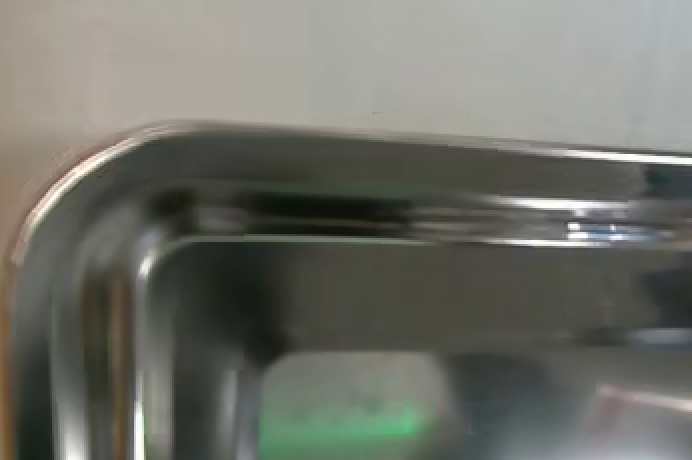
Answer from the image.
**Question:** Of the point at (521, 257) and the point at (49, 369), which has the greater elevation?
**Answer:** the point at (49, 369)

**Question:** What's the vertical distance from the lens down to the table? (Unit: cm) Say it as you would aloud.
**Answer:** nineteen centimetres

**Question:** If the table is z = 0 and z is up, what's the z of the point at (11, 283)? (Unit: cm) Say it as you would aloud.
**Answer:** three centimetres

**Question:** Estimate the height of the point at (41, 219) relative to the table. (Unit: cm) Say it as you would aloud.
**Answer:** three centimetres

